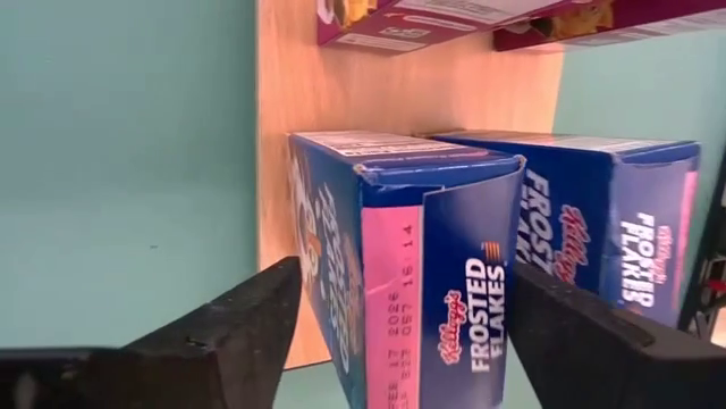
what depth is the box @ [420, 273] at
A) 13.2 cm
B) 8.0 cm
=> B) 8.0 cm
depth from camera for pixel [68, 161]
A) 35.1 cm
B) 18.9 cm
=> B) 18.9 cm
Of the two, pixel [169, 332] and pixel [137, 17], which is closest to the camera?
A) pixel [169, 332]
B) pixel [137, 17]
=> A) pixel [169, 332]
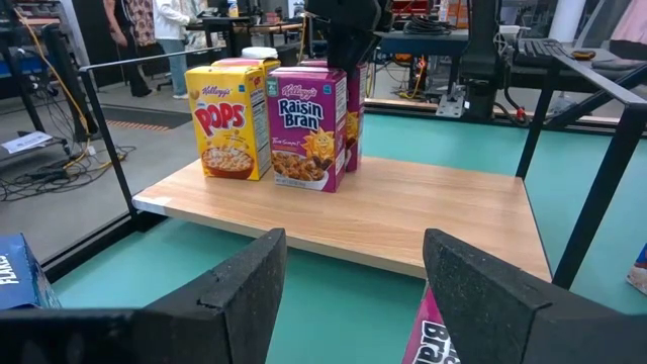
what depth is pixel [109, 84] at
A) 452.0 cm
B) 316.6 cm
C) 221.8 cm
D) 645.3 cm
=> A) 452.0 cm
depth from camera for the pink box @ [436, 339]
A) 10.7 cm
B) 6.3 cm
=> A) 10.7 cm
Of the two, pixel [156, 80] and pixel [506, 249], which is closest to the camera?
A) pixel [156, 80]
B) pixel [506, 249]
=> B) pixel [506, 249]
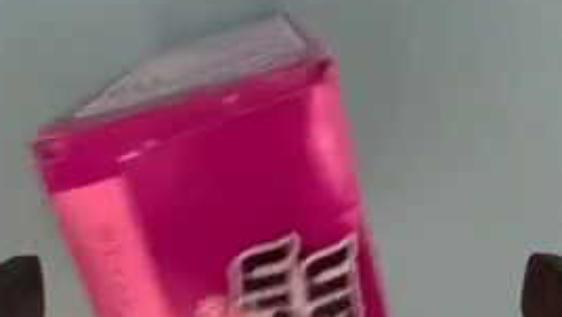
what depth is pixel [449, 66] at
A) 20.6 cm
B) 11.3 cm
=> A) 20.6 cm
depth from camera for pixel [36, 265]
A) 10.6 cm
B) 5.8 cm
C) 3.2 cm
D) 1.7 cm
=> A) 10.6 cm
Of the two, pixel [24, 5] and pixel [326, 292], which is closest to the camera?
A) pixel [326, 292]
B) pixel [24, 5]
=> A) pixel [326, 292]
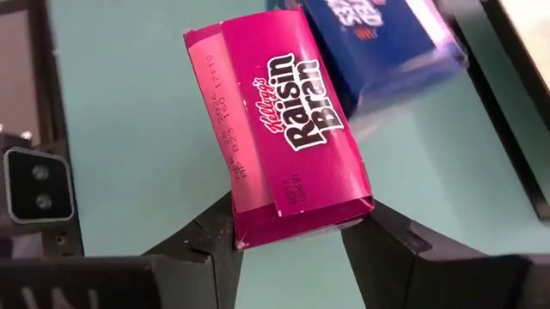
what depth is the magenta Raisin Bran box @ [278, 130] at
A) 27.9 cm
B) 7.5 cm
C) 14.5 cm
D) 3.9 cm
=> B) 7.5 cm
depth from camera for pixel [280, 83]
A) 2.6 cm
B) 4.5 cm
C) 7.8 cm
=> C) 7.8 cm
Of the two, pixel [280, 158] and pixel [121, 128], which is closest to the camera?
A) pixel [280, 158]
B) pixel [121, 128]
=> A) pixel [280, 158]
